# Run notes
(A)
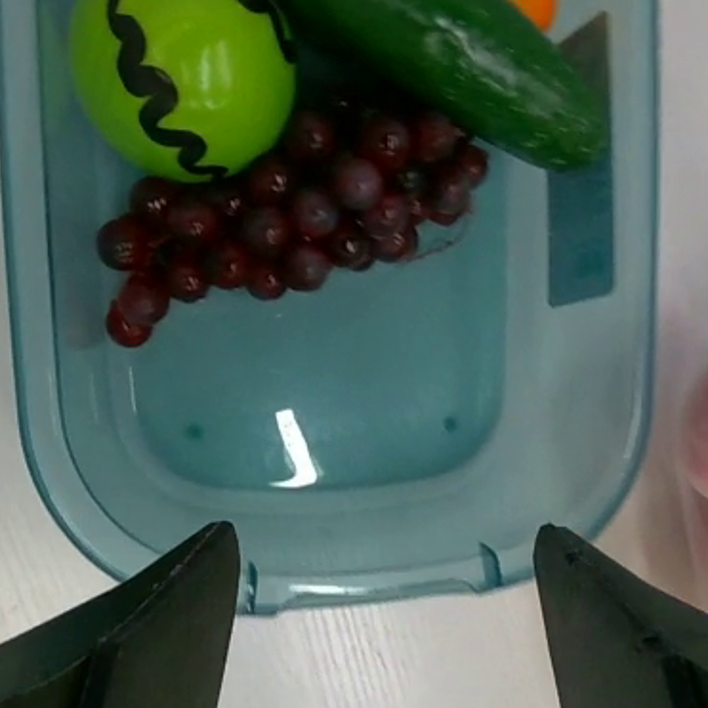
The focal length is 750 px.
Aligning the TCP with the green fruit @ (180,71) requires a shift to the left.
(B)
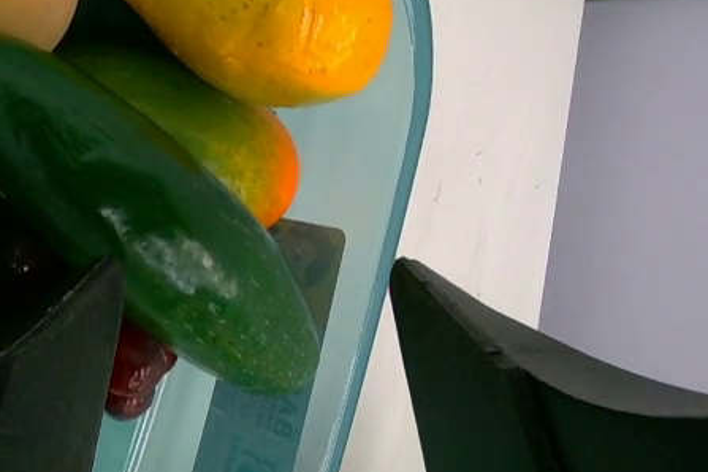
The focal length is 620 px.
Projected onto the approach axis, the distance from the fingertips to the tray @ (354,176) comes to 0.088 m.
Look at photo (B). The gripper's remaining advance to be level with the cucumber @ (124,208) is 0.012 m.
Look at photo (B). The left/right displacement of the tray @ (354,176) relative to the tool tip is 0.036 m to the right.
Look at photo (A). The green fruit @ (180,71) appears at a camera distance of 0.254 m.
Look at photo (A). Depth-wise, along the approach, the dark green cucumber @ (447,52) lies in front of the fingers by 0.213 m.
